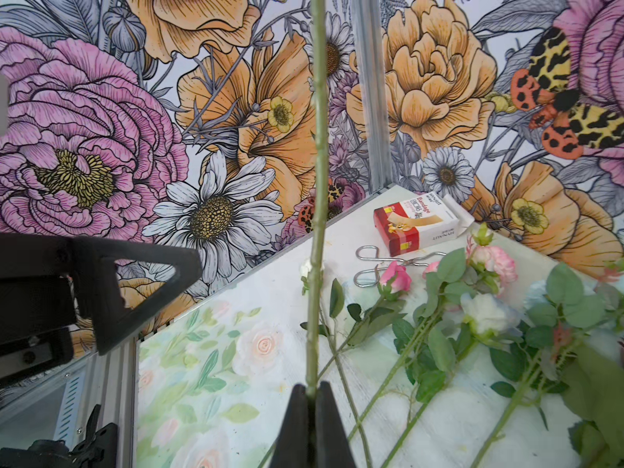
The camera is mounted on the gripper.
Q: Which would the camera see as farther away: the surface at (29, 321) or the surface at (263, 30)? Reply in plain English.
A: The surface at (263, 30), it's more distant.
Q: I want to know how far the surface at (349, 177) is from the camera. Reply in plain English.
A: 68.9 centimeters from the camera.
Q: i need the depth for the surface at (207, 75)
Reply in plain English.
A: Estimated at 45.4 centimeters.
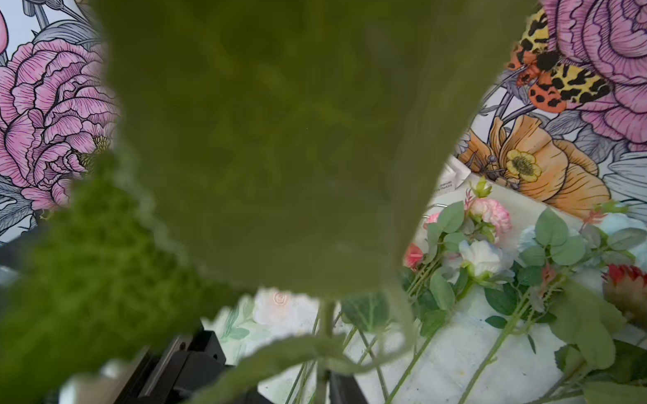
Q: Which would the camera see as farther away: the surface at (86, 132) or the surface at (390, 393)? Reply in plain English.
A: The surface at (86, 132), it's more distant.
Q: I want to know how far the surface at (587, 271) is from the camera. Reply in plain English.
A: 42.8 centimeters from the camera.
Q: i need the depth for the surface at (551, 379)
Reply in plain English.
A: Estimated at 36.2 centimeters.
